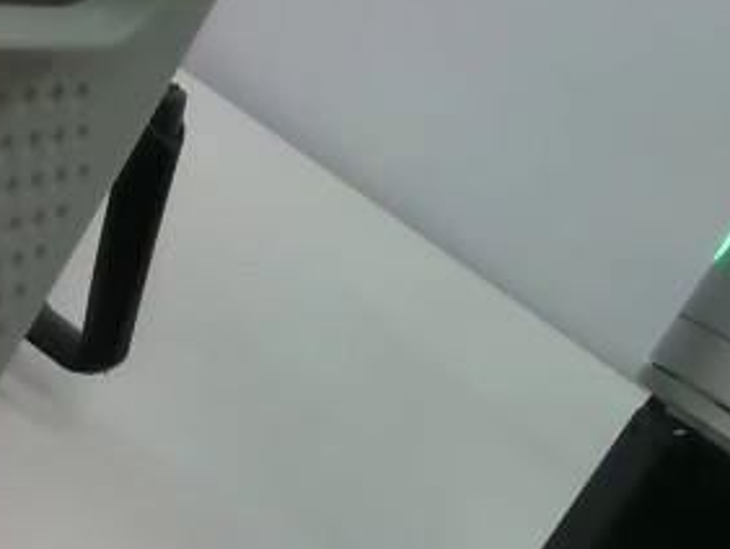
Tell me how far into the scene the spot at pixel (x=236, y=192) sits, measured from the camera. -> 80.2cm
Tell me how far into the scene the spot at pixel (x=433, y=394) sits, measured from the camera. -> 69.6cm
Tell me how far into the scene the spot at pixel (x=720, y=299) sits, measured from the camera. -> 28.9cm
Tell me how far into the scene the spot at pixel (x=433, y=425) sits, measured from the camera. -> 66.3cm
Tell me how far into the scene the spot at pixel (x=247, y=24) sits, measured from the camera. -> 96.6cm
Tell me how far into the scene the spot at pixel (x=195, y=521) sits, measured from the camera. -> 48.0cm
